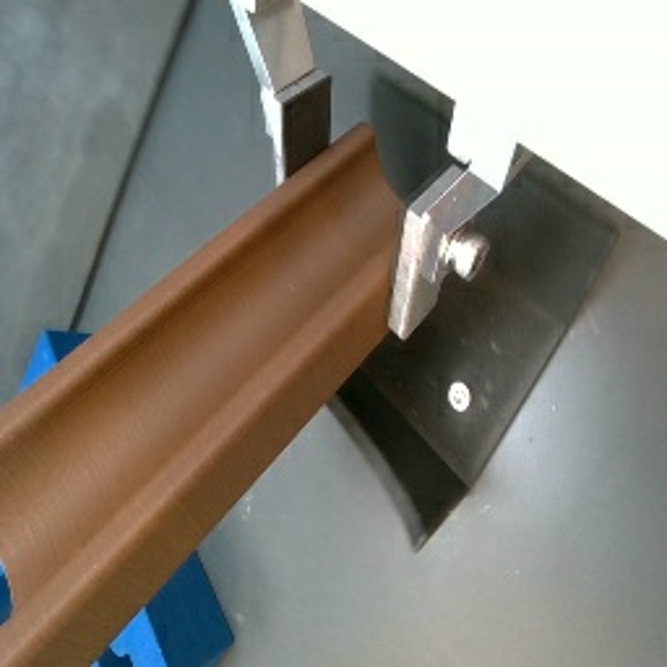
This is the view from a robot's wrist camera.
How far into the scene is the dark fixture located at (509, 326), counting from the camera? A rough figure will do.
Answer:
19 centimeters
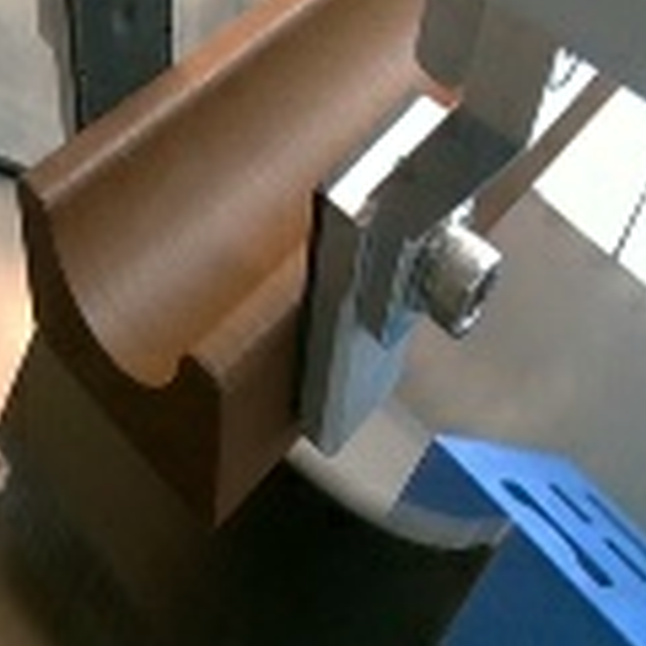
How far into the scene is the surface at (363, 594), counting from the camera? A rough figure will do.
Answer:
18 centimeters
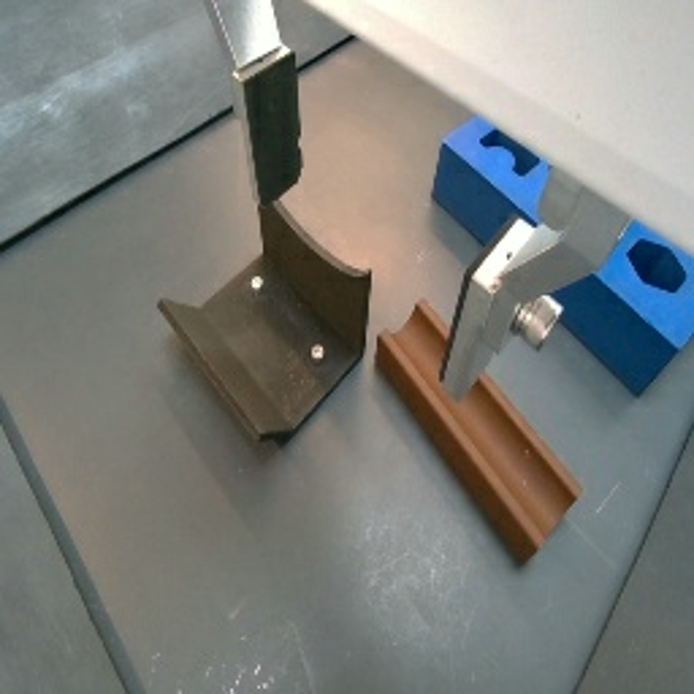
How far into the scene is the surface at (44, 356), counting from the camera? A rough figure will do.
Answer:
34 centimeters
